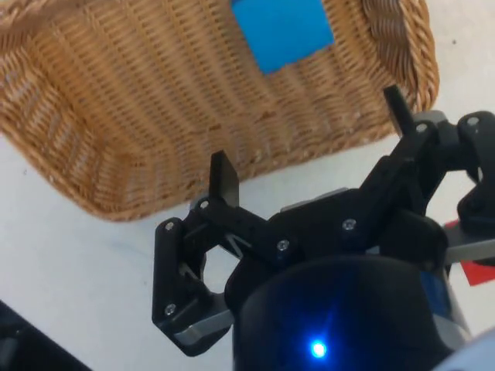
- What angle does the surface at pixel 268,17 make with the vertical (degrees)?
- 88 deg
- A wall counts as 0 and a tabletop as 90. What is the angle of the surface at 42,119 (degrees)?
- 21 deg
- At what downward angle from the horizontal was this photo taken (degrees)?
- 51 deg
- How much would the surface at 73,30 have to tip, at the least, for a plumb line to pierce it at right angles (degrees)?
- 1 deg
